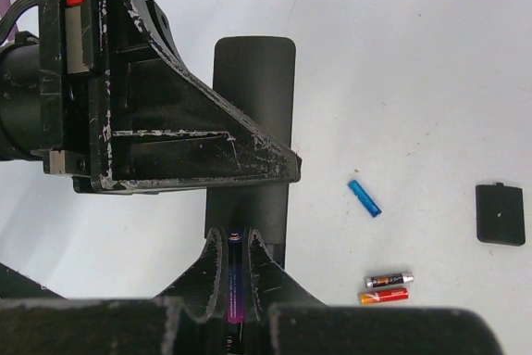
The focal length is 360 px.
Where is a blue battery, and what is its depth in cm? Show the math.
Position in the image: (356, 187)
Edge pixels: (350, 180), (377, 214)
Apparent size = √((377 - 350)² + (214 - 180)²) = 43 px
Physical size ≈ 4.4 cm
Distance = focal length × physical size / apparent size = 360 × 4.4 / 43 = 36.8 cm
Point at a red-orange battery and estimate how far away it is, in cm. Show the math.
Position in the image: (399, 294)
Edge pixels: (360, 299), (408, 293)
Apparent size = √((408 - 360)² + (299 - 293)²) = 48 px
Physical size ≈ 4.3 cm
Distance = focal length × physical size / apparent size = 360 × 4.3 / 48 = 32.2 cm
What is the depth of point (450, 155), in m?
0.369
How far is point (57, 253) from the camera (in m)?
0.424
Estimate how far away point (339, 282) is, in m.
0.352
